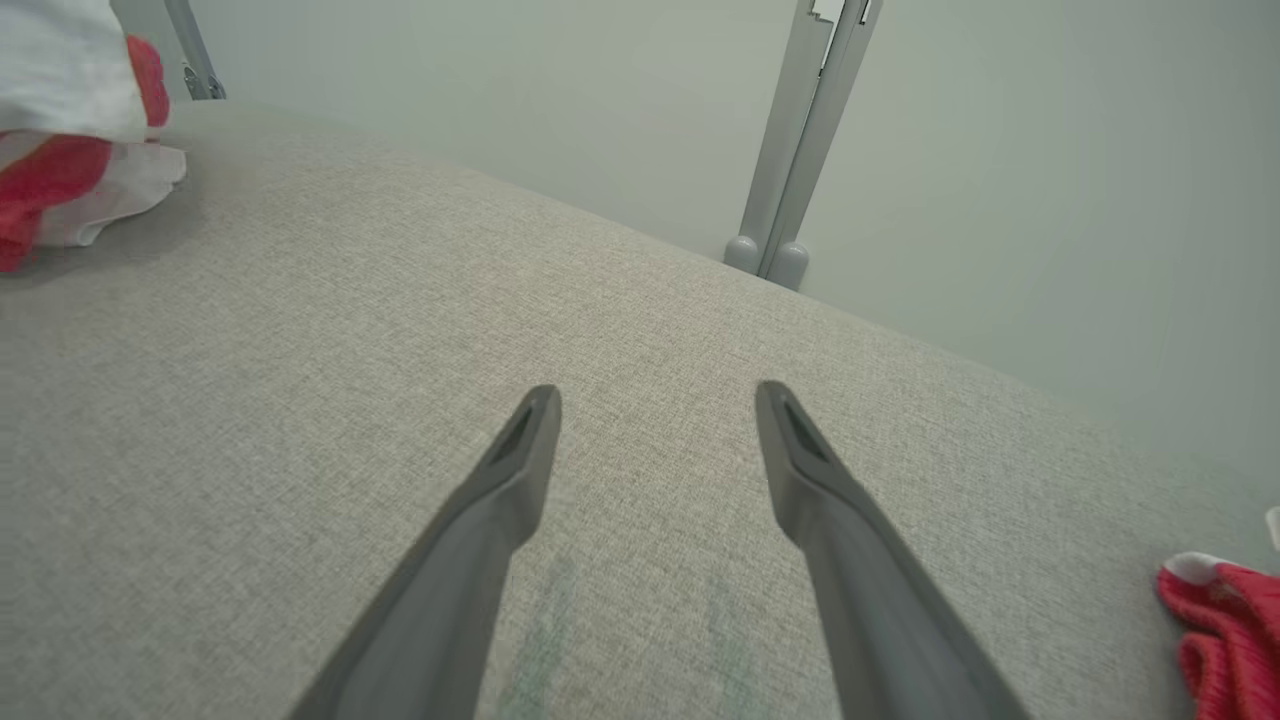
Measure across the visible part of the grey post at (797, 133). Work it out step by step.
Actual size ≈ 7.0 cm
Endpoints: (766, 124), (831, 143)
Apparent size = √((831 - 766)² + (143 - 124)²) = 68 px
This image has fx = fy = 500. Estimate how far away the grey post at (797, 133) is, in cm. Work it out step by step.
Depth = focal length · actual size / apparent size = 500 · 7.0 / 68 = 51.5 cm
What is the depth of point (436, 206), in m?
0.308
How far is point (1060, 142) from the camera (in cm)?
41.9
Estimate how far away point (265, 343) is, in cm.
19.9
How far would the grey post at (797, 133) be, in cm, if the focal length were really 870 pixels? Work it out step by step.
Depth = focal length · actual size / apparent size = 870 · 7.0 / 68 = 89.6 cm
